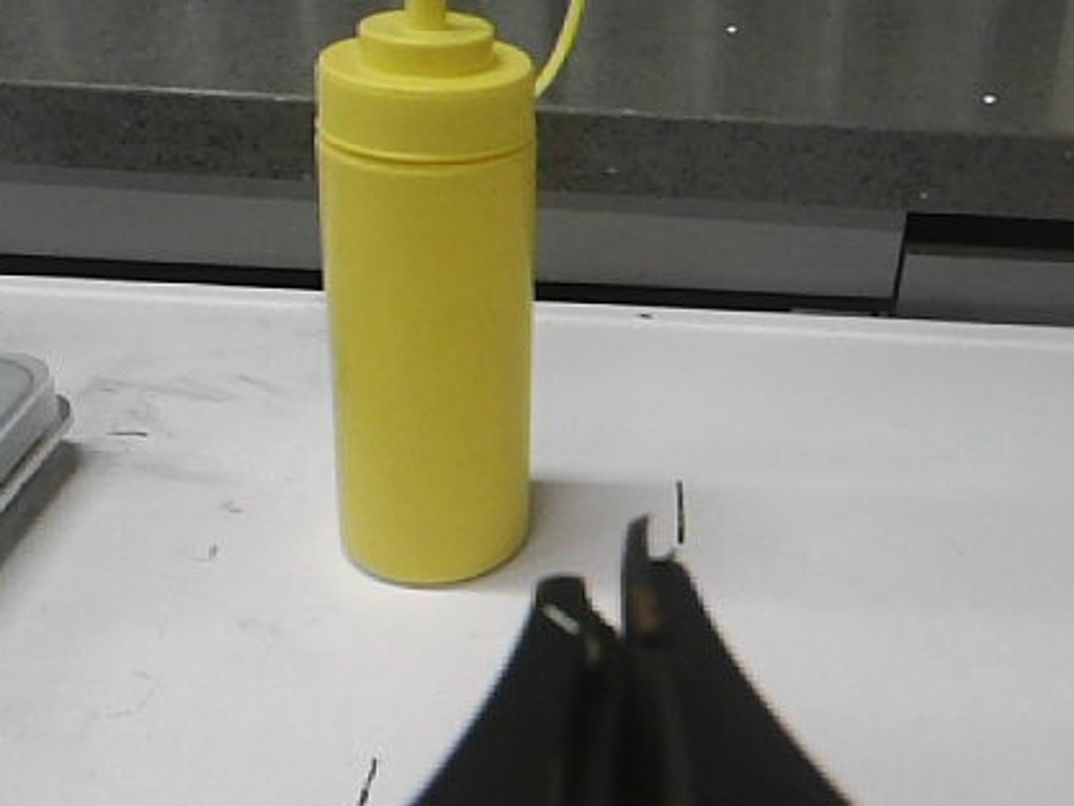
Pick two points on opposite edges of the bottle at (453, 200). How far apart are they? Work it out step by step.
Real size ≈ 6.2 cm
Opposite edges: (323, 183), (535, 211)
Size in the image = √((535 − 323)² + (211 − 183)²) = 214 px
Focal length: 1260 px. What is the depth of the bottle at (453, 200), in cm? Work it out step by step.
Distance = focal length × real size ÷ size in the image = 1260 × 6.2 ÷ 214 = 36.5 cm
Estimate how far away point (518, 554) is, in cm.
42.4
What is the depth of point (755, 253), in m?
0.592
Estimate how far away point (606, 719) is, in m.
0.087
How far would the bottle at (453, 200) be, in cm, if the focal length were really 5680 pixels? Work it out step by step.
Distance = focal length × real size ÷ size in the image = 5680 × 6.2 ÷ 214 = 164.6 cm
